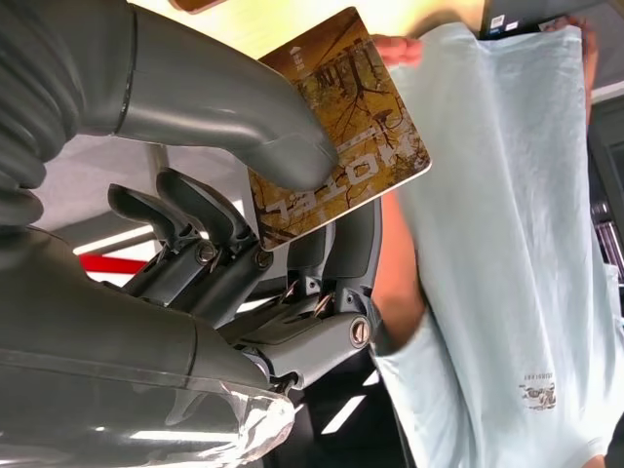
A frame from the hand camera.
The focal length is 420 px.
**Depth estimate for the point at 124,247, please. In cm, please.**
297.5 cm

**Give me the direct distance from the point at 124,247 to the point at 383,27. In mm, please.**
2830 mm

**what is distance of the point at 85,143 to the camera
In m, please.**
2.139 m

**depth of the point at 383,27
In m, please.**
0.542 m

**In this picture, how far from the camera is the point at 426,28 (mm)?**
562 mm

